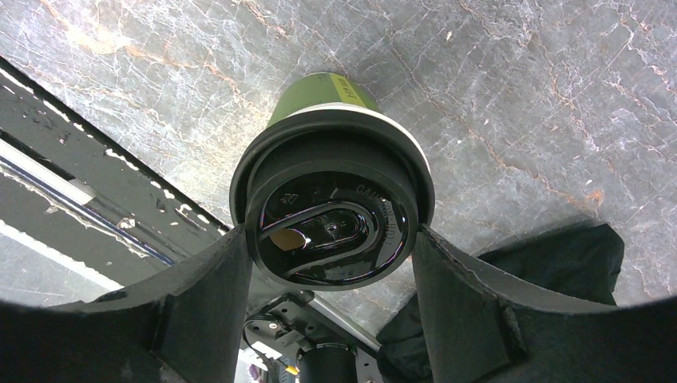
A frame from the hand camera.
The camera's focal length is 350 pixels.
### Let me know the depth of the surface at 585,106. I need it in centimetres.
26.2 centimetres

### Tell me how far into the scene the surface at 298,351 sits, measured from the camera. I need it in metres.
0.381 metres

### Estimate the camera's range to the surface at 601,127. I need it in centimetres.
27.3 centimetres

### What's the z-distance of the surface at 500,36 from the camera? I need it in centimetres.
22.9 centimetres

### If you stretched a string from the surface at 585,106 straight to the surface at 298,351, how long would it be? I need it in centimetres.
35.6 centimetres

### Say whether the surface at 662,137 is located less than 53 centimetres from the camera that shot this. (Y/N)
Y

